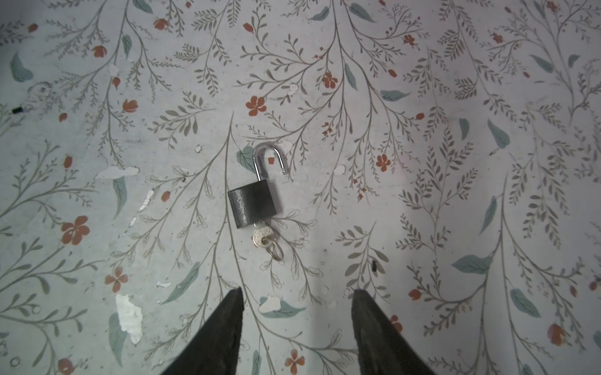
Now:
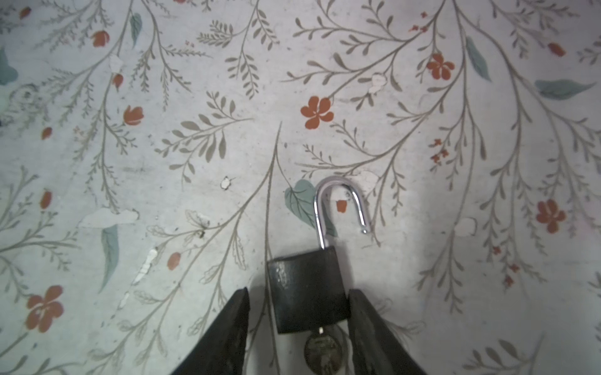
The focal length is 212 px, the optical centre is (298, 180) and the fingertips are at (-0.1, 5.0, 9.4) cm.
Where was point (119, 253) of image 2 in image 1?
[127, 194]
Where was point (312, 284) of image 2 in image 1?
[255, 199]
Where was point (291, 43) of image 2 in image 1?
[239, 62]
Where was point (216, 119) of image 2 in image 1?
[190, 109]
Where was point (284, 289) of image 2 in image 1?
[238, 203]
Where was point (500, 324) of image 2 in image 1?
[355, 218]
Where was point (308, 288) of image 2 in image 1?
[252, 201]
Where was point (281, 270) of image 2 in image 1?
[236, 193]
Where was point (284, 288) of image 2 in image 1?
[238, 202]
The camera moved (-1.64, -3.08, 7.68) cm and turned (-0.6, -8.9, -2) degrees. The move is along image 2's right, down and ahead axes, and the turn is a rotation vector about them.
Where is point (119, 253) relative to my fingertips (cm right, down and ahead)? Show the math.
Match in image 1: (127, 194)
Lens distortion: small
With the camera's turn undone = (127, 194) rotated by (0.6, 8.9, 2) degrees = (175, 186)
Disparity in y = 186 - 253 = -67 px
Pixels from centre = 186 - 180 = 6 px
Depth = (focal length × move down - pixels from centre × move ahead) / disparity = (212 × (-3.08) - 6 × 7.68) / (-67) = (-652.96 - 46.08) / (-67) = -699.04 / (-67) = 10.4 cm
Right of the camera ≈ -8.9 cm
Down from the camera ≈ 3.4 cm
Offset = (right, down, depth) - fingertips = (-8.9, 3.4, 10.4) - (-0.1, 5.0, 9.4) = (-8.8, -1.6, 1.0) cm
Would the fingertips close on that exact spot? no
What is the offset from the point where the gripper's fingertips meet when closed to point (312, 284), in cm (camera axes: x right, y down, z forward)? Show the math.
Match in image 1: (255, 199)
Lens distortion: small
With the camera's turn undone = (255, 199) rotated by (0.6, 8.9, 2) degrees = (288, 196)
Disparity in y = 196 - 284 = -88 px
Pixels from centre = 196 - 180 = 16 px
Depth = (focal length × move down - pixels from centre × move ahead) / disparity = (212 × (-3.08) - 16 × 7.68) / (-88) = (-652.96 - 122.88) / (-88) = -775.84 / (-88) = 8.8 cm
Right of the camera ≈ 0.6 cm
Down from the camera ≈ 4.1 cm
Offset = (right, down, depth) - fingertips = (0.6, 4.1, 8.8) - (-0.1, 5.0, 9.4) = (0.7, -0.9, -0.6) cm
Would the fingertips close on that exact spot? maybe
